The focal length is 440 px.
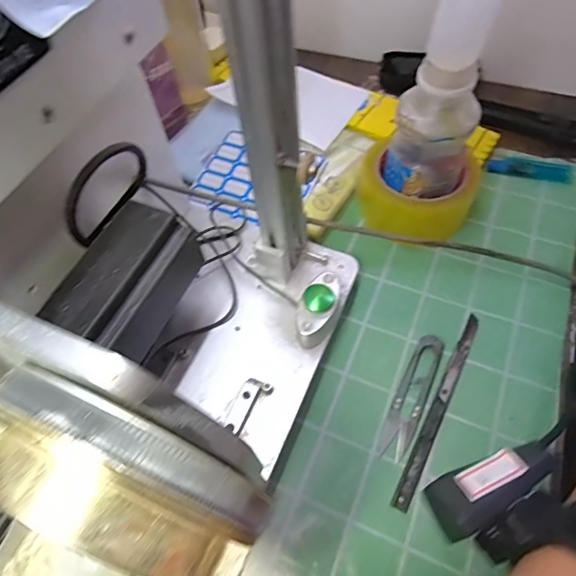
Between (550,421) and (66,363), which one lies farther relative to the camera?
(550,421)

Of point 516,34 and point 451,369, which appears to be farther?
point 516,34

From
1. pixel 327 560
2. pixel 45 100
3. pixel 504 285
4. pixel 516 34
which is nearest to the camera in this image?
pixel 45 100

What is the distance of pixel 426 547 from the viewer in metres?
0.29

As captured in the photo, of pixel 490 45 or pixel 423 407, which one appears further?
pixel 490 45

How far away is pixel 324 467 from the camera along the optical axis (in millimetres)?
319

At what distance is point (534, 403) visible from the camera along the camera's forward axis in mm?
331

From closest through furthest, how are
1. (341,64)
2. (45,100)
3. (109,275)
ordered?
(45,100) < (109,275) < (341,64)

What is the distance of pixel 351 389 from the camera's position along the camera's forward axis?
346 millimetres

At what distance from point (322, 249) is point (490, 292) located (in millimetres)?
151

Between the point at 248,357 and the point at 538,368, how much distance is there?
229 mm

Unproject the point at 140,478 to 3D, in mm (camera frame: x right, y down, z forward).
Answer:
(-44, 57, 132)

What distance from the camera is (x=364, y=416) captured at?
0.33m

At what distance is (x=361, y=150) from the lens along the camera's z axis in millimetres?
466

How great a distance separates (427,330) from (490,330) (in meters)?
0.05

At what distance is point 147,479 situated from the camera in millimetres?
133

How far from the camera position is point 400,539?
0.29m

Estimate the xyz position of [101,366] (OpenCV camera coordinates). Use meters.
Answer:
(-0.060, 0.025, 0.141)

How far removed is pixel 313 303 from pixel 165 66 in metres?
0.29

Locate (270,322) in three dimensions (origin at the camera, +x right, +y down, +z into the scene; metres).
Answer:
(-0.014, 0.028, 0.359)

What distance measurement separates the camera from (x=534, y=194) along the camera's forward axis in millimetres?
432

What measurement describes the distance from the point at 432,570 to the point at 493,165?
369 millimetres

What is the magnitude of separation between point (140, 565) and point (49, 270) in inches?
8.37
